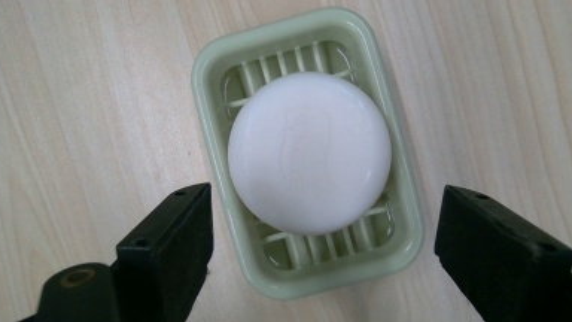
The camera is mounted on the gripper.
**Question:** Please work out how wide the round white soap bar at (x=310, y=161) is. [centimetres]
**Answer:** 6.3cm

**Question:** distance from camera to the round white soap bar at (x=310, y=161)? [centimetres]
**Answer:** 12.3cm

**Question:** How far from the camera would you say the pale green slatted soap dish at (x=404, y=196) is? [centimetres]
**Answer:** 14.1cm

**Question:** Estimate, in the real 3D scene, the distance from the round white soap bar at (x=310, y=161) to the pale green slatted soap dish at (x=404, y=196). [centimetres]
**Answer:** 4.8cm

